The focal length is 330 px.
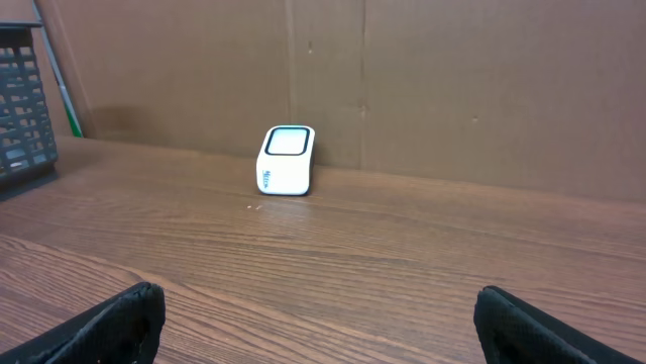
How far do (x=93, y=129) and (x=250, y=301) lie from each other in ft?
2.811

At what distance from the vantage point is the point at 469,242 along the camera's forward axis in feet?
1.401

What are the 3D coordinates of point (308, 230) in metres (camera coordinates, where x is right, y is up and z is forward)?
(-0.016, -0.070, 0.461)

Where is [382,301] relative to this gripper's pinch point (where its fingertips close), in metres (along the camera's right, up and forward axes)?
(0.064, -0.091, 0.243)

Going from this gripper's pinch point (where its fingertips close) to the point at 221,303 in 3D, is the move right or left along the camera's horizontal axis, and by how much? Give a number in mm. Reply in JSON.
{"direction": "left", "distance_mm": 103}

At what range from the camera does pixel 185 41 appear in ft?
2.259

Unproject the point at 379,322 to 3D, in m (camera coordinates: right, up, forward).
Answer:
(0.057, -0.136, 0.314)

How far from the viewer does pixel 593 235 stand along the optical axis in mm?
432

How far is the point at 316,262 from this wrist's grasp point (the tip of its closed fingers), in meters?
0.310

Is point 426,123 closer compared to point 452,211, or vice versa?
point 452,211

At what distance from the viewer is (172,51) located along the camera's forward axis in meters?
0.710

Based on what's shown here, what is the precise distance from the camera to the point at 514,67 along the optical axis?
49.1 cm

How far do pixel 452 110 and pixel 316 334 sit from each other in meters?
0.423

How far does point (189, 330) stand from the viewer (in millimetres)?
311

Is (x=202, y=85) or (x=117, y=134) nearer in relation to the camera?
(x=202, y=85)

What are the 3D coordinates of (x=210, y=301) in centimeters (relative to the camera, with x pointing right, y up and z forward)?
(-11.6, -12.8, 34.4)

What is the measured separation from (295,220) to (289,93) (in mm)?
283

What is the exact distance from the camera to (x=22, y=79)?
0.554 m

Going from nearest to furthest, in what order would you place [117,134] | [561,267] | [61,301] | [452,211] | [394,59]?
[61,301] < [561,267] < [452,211] < [394,59] < [117,134]

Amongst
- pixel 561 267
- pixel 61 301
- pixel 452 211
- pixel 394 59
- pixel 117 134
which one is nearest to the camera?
pixel 61 301

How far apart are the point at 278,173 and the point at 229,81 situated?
0.274m

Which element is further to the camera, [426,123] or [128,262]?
[426,123]

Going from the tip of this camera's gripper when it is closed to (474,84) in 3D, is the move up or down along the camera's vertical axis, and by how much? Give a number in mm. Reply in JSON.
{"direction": "up", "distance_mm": 188}

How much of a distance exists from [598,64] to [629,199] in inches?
8.70

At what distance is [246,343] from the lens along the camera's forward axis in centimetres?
29.7

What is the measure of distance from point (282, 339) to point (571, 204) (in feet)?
1.605

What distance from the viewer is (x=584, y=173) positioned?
51.3cm
